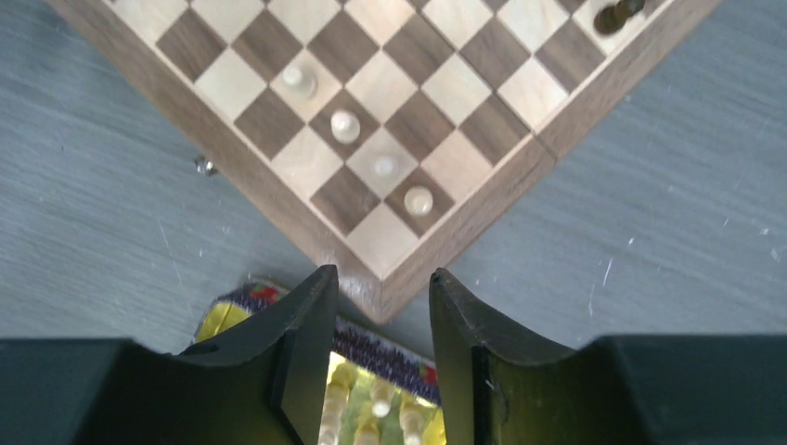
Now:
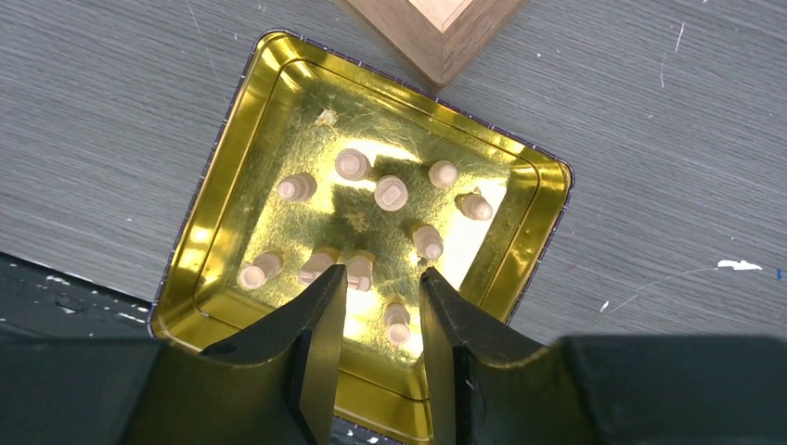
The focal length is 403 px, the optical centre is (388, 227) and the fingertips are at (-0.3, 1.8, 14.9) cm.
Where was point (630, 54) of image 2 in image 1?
[561, 285]
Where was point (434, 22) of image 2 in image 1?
[376, 272]
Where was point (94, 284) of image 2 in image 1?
out of view
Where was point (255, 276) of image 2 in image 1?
out of view
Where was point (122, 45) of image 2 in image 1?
[99, 256]
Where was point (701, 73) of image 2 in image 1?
[625, 304]
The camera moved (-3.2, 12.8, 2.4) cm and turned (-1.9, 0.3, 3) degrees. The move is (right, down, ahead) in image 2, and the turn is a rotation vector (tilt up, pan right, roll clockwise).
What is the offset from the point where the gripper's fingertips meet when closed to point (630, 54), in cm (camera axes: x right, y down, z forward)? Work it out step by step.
Match in image 1: (561, 285)
Lens distortion: small
Corrected for the turn = (561, 285) rotated by (1.9, -0.3, -3) degrees = (560, 262)
Parallax in y = 262 - 54 = 208 px
Pixels from centre = 262 - 227 = 35 px
Depth = (focal length * move down - pixels from centre * move ahead) / parallax = (403 * 12.8 - 35 * 2.4) / 208 = (5158.4 - 84) / 208 = 5074.4 / 208 = 24.4 cm
Right of the camera: about 14.9 cm
Down from the camera: about -10.7 cm
Offset = (right, down, depth) - fingertips = (14.9, -10.7, 24.4) - (-0.3, 1.8, 14.9) = (15.2, -12.5, 9.5) cm
Between the fingers? no
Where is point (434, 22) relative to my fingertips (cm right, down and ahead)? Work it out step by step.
Match in image 1: (376, 272)
Lens distortion: small
Corrected for the turn = (376, 272) rotated by (1.9, -0.3, -3) degrees = (376, 259)
Parallax in y = 259 - 22 = 237 px
Pixels from centre = 259 - 227 = 32 px
Depth = (focal length * move down - pixels from centre * move ahead) / parallax = (403 * 12.8 - 32 * 2.4) / 237 = (5158.4 - 76.8) / 237 = 5081.6 / 237 = 21.4 cm
Right of the camera = (x - centre x) * depth / focal length = (434 - 388) * 21.4 / 403 = 2.4 cm
Down from the camera = (y - centre y) * depth / focal length = (22 - 227) * 21.4 / 403 = -10.9 cm
Offset = (right, down, depth) - fingertips = (2.4, -10.9, 21.4) - (-0.3, 1.8, 14.9) = (2.7, -12.7, 6.5) cm
Between the fingers? no
